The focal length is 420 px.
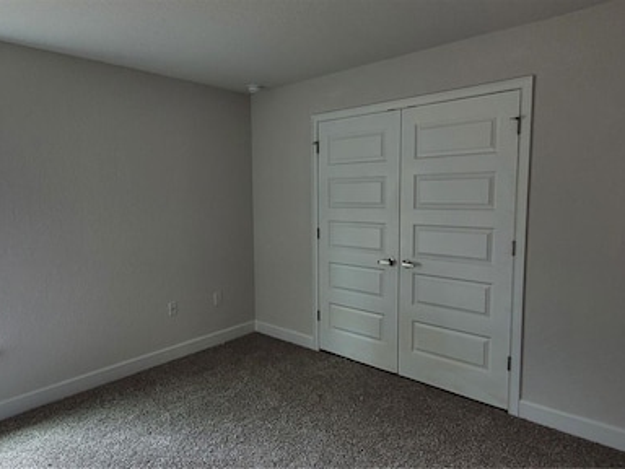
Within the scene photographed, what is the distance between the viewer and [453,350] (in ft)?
9.92

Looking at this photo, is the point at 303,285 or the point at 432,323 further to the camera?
the point at 303,285

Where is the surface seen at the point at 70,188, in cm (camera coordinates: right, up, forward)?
(-168, 32, 274)

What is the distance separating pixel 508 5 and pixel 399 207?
1.36 m

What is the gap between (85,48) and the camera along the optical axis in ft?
8.37

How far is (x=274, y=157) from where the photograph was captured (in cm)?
387

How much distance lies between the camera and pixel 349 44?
2.73 meters

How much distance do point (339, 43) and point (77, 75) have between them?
5.85 ft

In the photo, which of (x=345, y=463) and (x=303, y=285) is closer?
(x=345, y=463)

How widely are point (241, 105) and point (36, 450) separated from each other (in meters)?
3.09

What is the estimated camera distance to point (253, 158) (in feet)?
13.3

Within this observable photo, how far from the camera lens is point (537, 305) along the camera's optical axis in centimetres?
267

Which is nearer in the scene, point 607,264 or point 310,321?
point 607,264

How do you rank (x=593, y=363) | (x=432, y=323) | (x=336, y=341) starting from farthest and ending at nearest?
1. (x=336, y=341)
2. (x=432, y=323)
3. (x=593, y=363)

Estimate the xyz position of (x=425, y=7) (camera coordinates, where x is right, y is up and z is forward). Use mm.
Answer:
(568, 1169, 2234)

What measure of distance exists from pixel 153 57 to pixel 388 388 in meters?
2.85

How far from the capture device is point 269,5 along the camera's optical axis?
2.09 m

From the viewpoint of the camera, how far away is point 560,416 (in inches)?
103

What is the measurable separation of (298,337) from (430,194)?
1785 millimetres

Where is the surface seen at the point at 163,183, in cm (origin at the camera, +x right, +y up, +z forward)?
(-123, 42, 333)

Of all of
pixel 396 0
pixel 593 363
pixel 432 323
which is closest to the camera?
pixel 396 0

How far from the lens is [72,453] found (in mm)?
2171

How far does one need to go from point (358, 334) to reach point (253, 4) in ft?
8.29
